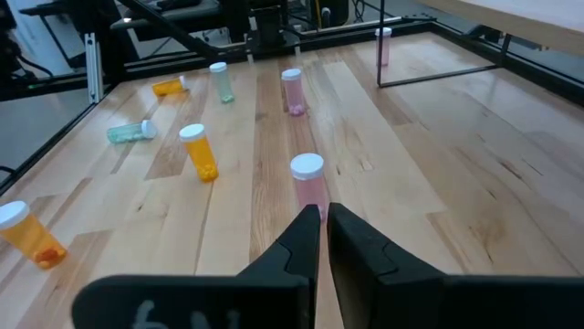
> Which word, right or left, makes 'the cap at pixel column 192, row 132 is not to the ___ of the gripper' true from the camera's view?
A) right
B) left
A)
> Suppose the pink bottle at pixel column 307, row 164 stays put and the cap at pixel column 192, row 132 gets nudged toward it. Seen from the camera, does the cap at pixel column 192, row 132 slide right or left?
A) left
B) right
B)
